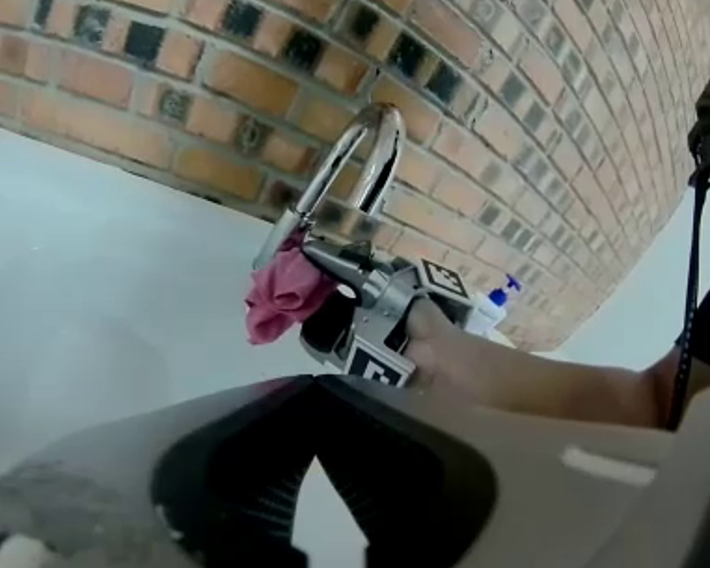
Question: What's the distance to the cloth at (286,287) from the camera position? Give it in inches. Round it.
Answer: Approximately 11 inches

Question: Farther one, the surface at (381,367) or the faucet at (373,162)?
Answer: The surface at (381,367)

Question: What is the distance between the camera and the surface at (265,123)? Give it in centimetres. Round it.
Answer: Approximately 30 centimetres

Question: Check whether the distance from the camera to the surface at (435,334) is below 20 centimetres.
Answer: No

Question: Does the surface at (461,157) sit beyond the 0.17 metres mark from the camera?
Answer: Yes

